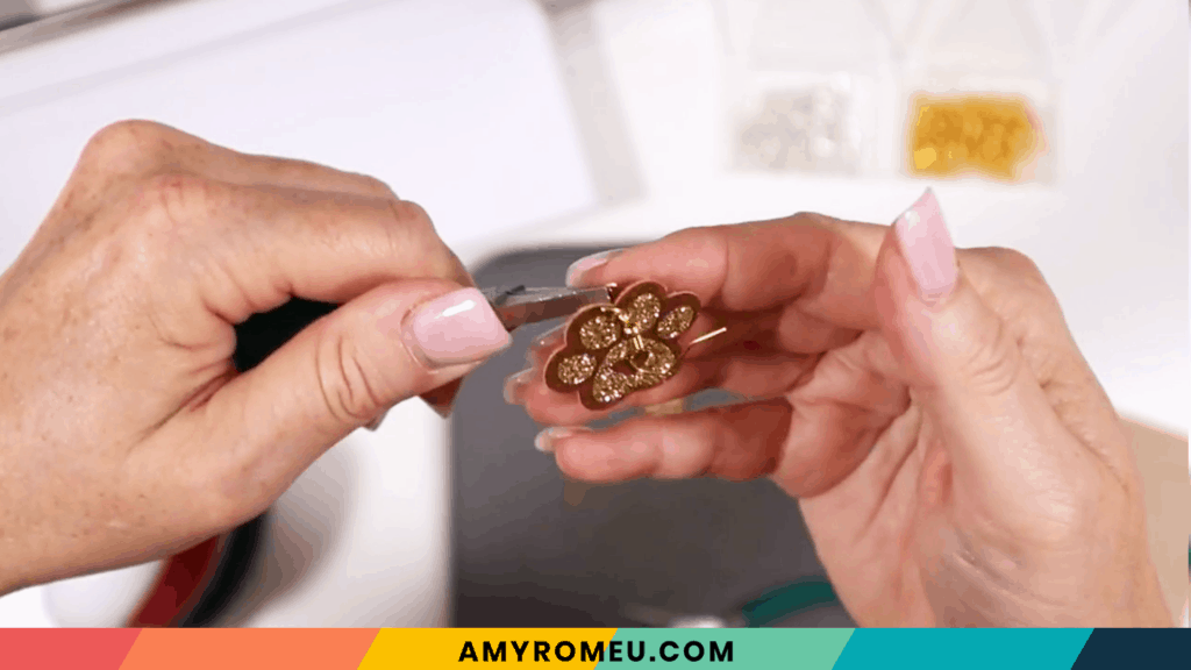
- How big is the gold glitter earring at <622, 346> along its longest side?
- Approximately 0.034 metres.
